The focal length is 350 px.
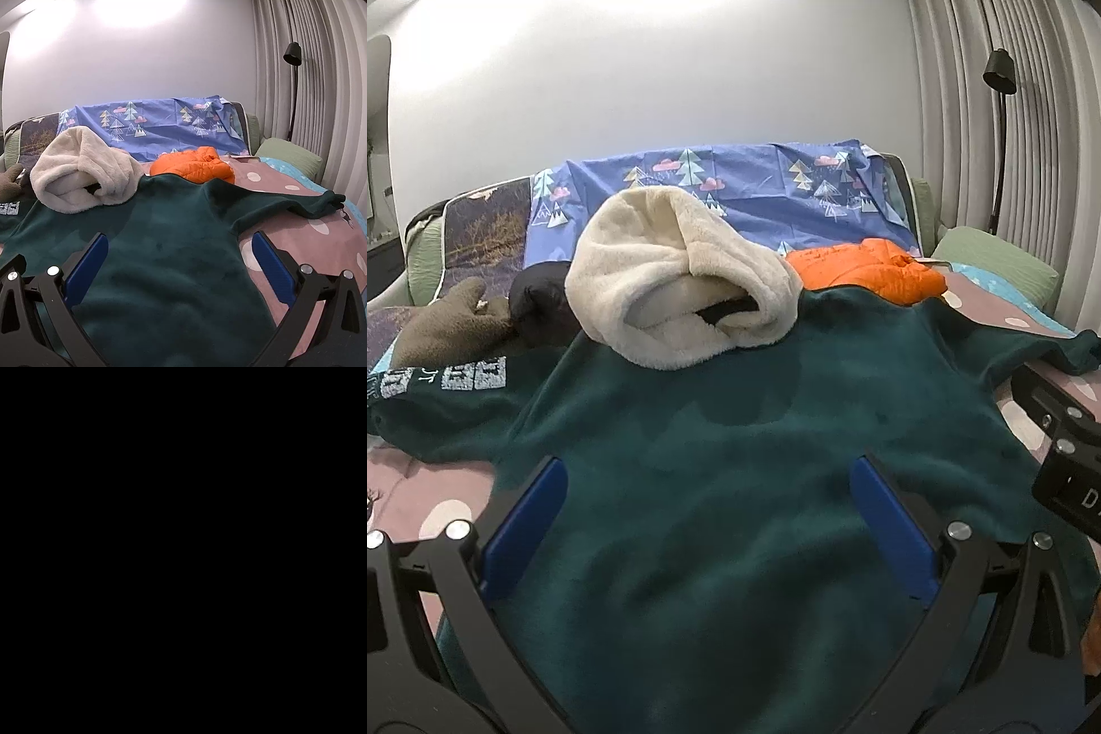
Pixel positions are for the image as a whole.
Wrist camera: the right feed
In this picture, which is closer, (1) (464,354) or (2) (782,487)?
(2) (782,487)

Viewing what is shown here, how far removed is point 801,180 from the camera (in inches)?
43.86

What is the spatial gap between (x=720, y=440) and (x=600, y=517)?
0.420ft

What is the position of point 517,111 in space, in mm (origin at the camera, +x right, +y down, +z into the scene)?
(-894, -1093, 946)

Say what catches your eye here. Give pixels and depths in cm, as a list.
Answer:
- cream fleece garment [679, 294]: 36.3 cm
- brown garment [448, 328]: 34.6 cm
- orange puffer jacket [871, 272]: 47.8 cm
- dark green fleece sweatshirt [735, 452]: 30.3 cm

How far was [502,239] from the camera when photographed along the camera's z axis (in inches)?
40.62

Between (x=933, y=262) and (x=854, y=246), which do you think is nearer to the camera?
(x=854, y=246)

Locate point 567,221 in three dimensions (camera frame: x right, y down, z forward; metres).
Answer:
(-0.575, -0.512, 1.033)

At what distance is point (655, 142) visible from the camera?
3.730 feet

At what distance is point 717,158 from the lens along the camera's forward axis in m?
1.08

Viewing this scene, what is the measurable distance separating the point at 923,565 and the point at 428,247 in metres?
1.71

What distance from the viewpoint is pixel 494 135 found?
0.97 metres

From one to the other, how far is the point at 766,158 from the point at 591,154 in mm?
697

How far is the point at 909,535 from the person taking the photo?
0.07 metres

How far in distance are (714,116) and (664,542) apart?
144.3cm

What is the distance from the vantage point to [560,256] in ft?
3.31

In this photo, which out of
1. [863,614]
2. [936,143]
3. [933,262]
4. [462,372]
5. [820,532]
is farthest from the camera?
[936,143]

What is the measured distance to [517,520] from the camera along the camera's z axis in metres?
0.07
